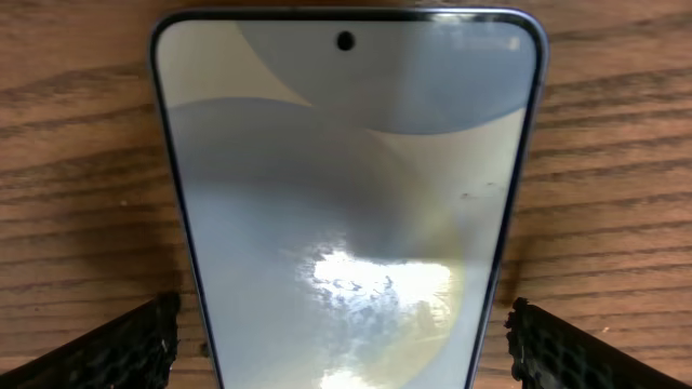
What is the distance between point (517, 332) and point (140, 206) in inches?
4.12

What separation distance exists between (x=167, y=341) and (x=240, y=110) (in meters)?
0.07

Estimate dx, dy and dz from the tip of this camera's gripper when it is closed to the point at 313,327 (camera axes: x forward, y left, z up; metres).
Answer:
(0.000, 0.008, -0.003)

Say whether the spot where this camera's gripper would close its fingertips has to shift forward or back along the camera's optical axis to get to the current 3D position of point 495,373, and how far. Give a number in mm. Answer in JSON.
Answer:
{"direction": "forward", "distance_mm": 18}

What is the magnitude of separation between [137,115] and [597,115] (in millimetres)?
103

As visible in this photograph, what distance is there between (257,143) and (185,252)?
39 mm

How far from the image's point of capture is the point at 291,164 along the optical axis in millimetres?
79

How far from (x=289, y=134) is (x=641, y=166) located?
8.4 centimetres

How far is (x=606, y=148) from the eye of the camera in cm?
8.2

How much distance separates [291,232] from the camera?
84 mm

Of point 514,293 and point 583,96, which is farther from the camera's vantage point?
point 514,293

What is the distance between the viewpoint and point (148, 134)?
0.08m

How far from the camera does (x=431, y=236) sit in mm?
86

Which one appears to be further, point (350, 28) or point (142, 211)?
point (142, 211)

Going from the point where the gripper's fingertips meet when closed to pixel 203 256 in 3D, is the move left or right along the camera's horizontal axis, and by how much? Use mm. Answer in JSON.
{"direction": "left", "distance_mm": 34}

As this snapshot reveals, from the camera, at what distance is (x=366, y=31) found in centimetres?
6.7

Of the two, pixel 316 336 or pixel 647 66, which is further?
pixel 316 336

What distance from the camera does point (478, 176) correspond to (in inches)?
3.09

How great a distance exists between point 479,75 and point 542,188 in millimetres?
35

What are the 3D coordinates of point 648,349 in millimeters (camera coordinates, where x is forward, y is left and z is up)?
(109, -94, -48)

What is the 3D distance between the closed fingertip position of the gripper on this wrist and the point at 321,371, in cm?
2.1

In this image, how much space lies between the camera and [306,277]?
0.09m

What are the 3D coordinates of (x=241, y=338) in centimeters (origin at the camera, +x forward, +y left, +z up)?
(9.7, 2.9, -4.0)

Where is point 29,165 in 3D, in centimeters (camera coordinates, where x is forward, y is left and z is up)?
(8.3, 7.5, 0.7)

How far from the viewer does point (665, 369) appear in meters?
0.11
